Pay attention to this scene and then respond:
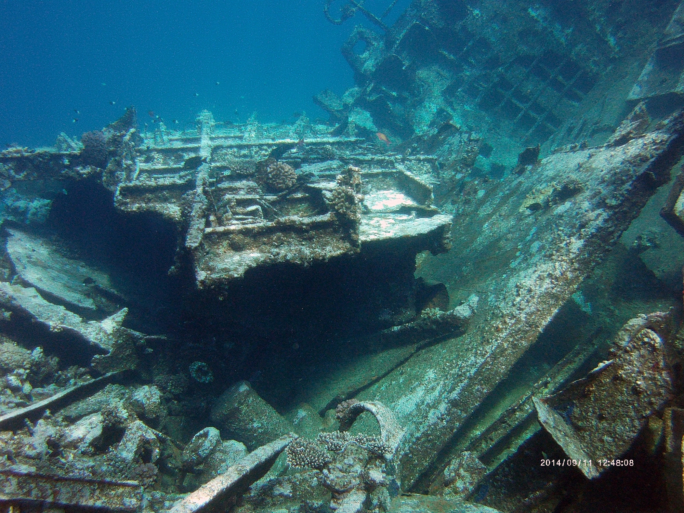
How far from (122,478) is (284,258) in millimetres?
2651

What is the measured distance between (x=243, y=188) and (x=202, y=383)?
132 inches

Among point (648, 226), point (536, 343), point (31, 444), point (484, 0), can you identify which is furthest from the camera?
point (484, 0)

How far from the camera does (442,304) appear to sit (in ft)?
15.6

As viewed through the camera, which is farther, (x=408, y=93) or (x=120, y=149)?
(x=408, y=93)

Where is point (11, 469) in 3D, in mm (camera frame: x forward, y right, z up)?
(2213, -2569, -1652)

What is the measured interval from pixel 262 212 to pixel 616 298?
5634 mm

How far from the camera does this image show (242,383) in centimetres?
373

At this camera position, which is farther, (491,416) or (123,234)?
(123,234)

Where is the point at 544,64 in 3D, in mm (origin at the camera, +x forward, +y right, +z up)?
(12336, 8763, 8319)

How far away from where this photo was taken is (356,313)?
4.56 m

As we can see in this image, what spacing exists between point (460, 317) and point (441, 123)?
10003mm

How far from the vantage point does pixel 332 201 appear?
12.3ft

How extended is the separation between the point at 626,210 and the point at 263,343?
537 cm

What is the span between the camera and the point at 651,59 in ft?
31.1

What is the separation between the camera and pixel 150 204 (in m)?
4.88

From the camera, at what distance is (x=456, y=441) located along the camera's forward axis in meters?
3.20

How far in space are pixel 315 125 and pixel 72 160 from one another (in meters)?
12.2

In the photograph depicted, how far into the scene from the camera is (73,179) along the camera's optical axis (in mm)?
6160

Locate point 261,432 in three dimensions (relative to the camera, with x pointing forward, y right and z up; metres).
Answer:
(3.57, -1.01, -2.20)

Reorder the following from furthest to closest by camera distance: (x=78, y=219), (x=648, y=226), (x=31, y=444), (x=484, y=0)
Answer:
(x=484, y=0)
(x=78, y=219)
(x=648, y=226)
(x=31, y=444)

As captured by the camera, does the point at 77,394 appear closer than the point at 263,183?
Yes

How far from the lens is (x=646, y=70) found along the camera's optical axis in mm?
9484
